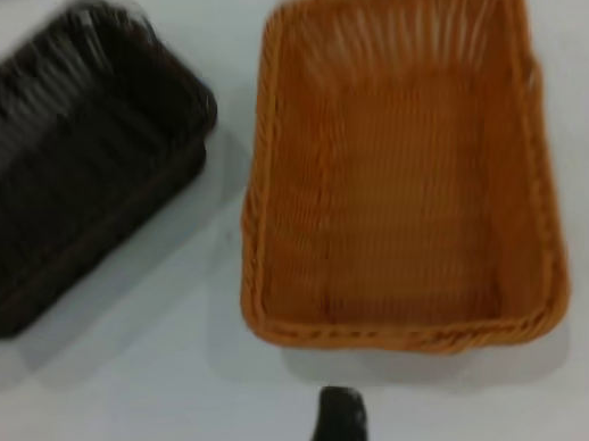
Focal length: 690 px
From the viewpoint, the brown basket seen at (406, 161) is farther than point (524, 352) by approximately 8.1 cm.
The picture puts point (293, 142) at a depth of 52.9 cm.
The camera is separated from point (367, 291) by 50.1 cm.
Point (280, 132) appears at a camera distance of 50.2 cm.
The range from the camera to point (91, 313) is 55.8 cm.
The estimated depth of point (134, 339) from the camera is 53.7 cm.
